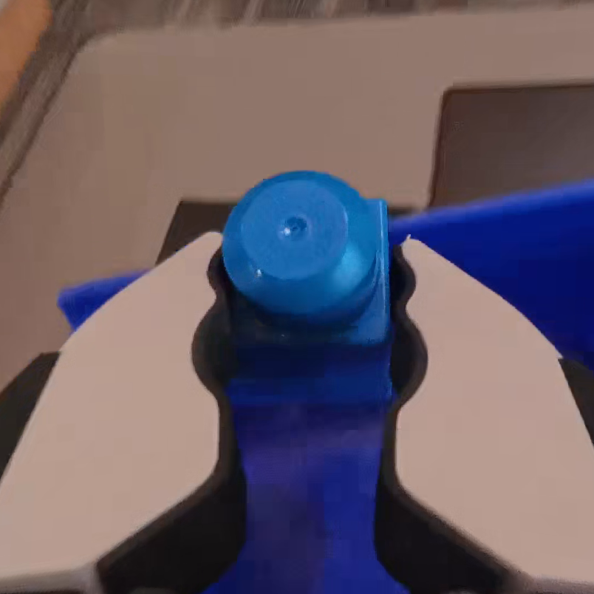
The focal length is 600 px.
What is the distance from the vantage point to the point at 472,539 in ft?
0.216

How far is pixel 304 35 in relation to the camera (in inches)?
15.74

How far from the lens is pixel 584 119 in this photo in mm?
315

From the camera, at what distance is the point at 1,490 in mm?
72

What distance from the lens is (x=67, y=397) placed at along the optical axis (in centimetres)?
8.5

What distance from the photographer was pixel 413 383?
91 mm

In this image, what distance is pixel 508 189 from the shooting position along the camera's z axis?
306 millimetres

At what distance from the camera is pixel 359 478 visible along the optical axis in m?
0.254
